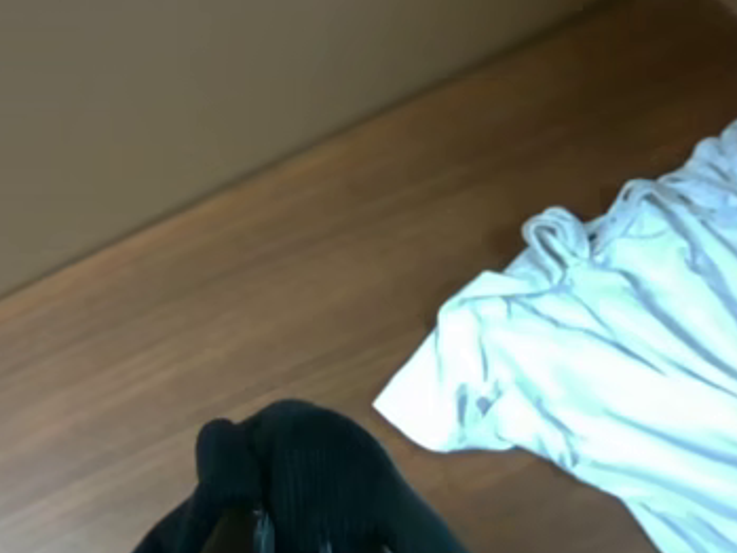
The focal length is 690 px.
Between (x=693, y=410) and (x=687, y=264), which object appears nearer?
(x=693, y=410)

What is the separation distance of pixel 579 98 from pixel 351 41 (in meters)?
0.247

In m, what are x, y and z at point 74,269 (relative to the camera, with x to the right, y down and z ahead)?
(-0.316, -0.008, 0.709)

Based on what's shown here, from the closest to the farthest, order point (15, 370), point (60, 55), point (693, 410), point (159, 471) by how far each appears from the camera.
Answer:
point (60, 55), point (693, 410), point (159, 471), point (15, 370)

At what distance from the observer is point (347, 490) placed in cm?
8.2

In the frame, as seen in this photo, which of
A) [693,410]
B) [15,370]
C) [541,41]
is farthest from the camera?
[541,41]

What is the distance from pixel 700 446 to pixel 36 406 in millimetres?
577

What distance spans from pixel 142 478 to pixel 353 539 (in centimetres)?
57.6

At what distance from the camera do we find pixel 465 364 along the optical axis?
58.4cm

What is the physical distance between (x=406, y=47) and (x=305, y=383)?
0.342 metres

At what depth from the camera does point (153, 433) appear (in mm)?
611

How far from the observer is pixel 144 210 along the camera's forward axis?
0.699 meters

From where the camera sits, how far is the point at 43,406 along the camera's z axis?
0.639 meters

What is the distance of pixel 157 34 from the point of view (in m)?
0.528

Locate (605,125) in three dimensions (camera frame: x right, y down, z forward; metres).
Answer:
(0.232, -0.150, 0.695)

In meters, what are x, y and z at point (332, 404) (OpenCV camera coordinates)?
(-0.033, 0.111, 0.600)

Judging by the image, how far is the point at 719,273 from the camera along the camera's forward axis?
59.6 centimetres

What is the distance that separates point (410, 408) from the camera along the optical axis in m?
0.580

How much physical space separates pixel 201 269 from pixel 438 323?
0.816ft

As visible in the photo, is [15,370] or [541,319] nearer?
[541,319]

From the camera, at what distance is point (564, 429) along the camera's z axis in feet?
1.810

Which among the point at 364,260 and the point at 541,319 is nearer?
the point at 541,319

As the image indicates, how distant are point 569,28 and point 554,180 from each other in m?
0.204
